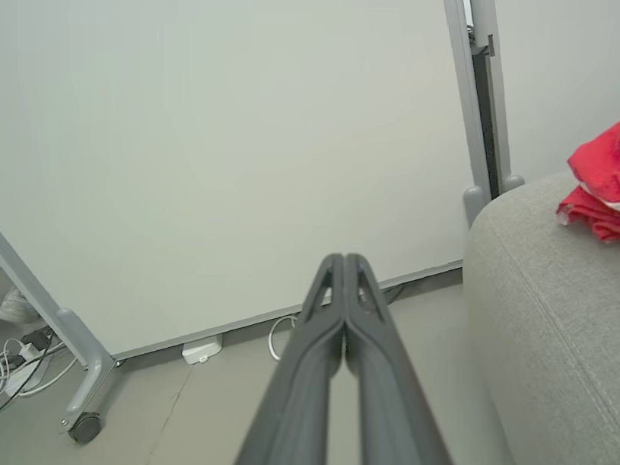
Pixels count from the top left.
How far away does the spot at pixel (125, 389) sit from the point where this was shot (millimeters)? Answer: 963 millimeters or so.
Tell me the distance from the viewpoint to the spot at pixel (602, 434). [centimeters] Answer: Roughly 19.8 centimeters from the viewpoint.
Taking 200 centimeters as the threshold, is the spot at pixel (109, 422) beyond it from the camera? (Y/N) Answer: N
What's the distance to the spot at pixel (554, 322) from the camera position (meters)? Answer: Approximately 0.268 meters.
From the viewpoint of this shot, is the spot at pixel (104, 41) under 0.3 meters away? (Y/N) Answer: N
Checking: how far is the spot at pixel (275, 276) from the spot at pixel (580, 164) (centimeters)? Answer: It's about 64.9 centimeters.
